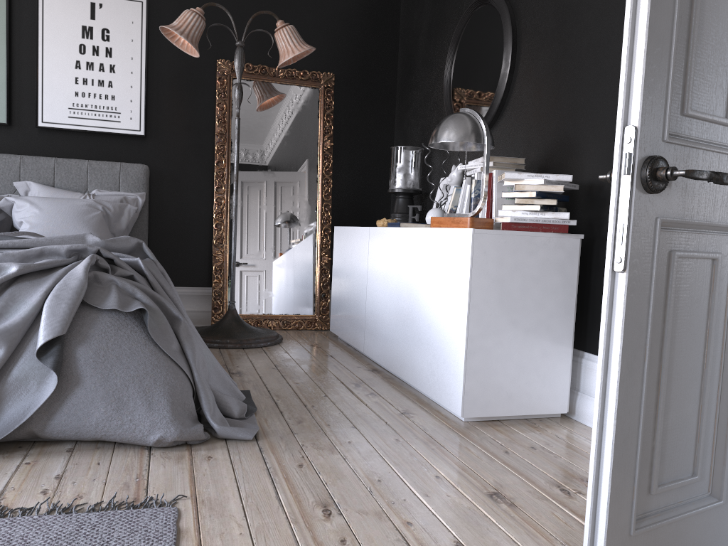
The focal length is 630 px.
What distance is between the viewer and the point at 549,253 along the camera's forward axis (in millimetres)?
2861

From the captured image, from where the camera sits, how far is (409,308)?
3421mm

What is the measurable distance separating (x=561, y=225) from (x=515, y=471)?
1143 mm

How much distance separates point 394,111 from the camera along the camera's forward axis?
5628mm

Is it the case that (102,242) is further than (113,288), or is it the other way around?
(102,242)

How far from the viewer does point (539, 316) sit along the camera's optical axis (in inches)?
113

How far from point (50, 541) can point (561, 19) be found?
3.18 m

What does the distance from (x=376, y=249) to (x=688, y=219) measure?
268cm

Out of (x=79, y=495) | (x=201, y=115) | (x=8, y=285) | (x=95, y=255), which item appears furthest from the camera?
(x=201, y=115)

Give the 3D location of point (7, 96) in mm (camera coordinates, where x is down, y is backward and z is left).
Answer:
(-1405, -4678, 2646)

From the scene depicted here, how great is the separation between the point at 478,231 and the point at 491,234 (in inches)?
2.7

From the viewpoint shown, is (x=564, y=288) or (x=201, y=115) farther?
(x=201, y=115)

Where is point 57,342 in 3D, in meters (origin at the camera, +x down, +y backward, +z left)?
(0.21, -2.32, 1.13)

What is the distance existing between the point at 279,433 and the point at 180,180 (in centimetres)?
315

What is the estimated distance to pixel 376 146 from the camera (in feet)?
18.4

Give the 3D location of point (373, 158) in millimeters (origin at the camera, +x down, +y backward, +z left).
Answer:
(-1128, -5610, -85)

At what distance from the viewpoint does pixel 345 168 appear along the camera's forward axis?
18.2 ft

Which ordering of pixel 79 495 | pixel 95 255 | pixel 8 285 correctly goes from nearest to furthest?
1. pixel 79 495
2. pixel 8 285
3. pixel 95 255

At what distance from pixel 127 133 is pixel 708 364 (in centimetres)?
457

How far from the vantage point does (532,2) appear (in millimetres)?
3525

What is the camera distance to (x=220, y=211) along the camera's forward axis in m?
5.11

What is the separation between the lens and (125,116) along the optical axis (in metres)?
4.93

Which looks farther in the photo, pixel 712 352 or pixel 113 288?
pixel 113 288
